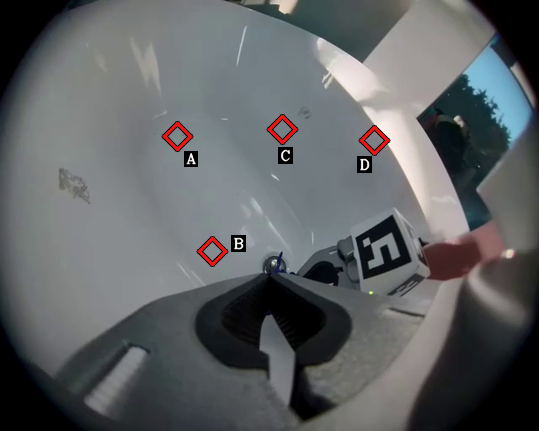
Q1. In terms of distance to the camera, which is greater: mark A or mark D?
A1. mark A

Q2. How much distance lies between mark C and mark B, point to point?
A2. 0.379 meters

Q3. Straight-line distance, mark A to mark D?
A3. 0.562 meters

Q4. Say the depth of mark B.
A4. 0.302 meters

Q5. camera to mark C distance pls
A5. 0.317 meters

